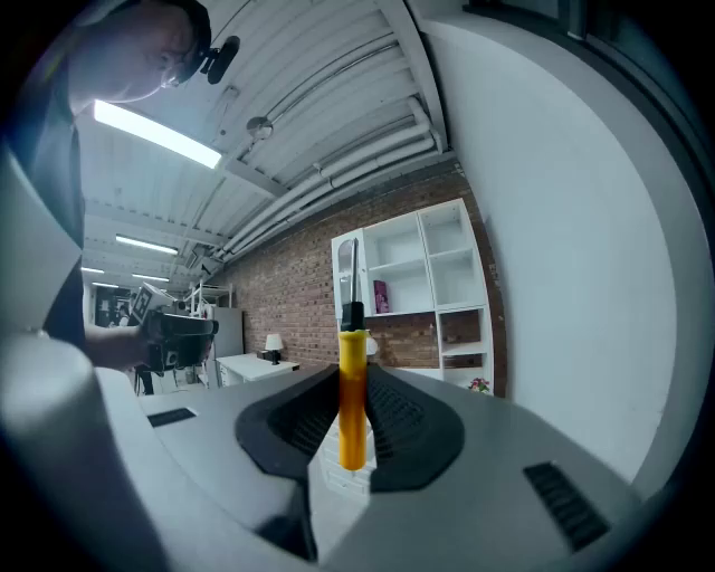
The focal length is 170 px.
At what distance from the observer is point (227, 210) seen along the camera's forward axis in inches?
86.69

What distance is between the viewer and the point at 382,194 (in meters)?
1.575

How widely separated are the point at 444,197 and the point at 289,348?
7.767 feet

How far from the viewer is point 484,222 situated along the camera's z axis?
3.548 ft

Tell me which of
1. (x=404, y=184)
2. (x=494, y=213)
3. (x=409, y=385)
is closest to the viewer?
(x=409, y=385)

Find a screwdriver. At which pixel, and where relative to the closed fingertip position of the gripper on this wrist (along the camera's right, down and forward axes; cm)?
(351, 394), offset (0.3, 2.0, -0.7)

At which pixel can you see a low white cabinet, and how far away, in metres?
(258, 365), 1.760 metres

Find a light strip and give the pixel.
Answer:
(155, 132)

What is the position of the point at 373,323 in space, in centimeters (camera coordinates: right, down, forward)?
(13.8, 35.2, 146.9)

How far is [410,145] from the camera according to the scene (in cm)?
111.9

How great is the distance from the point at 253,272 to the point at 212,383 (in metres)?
2.111

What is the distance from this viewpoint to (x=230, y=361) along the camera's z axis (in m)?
1.892

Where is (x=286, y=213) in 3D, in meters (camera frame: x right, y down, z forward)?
(-0.889, -0.870, 1.918)

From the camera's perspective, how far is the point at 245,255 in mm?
2953

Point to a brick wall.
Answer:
[279, 296]

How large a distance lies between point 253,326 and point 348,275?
223.7 cm

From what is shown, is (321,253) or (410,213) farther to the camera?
(321,253)

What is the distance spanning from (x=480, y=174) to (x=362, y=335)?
1.315 meters

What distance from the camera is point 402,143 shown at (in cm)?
118.3

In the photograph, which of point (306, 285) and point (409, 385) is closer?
point (409, 385)

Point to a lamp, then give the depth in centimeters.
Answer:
[273, 346], 181.4 centimeters

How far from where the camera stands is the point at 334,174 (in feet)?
4.956
